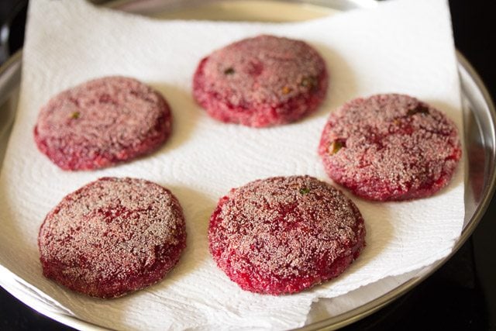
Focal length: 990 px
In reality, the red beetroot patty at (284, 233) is 6.8 centimetres wide.
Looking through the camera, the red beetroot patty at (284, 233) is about 43.0 centimetres away.
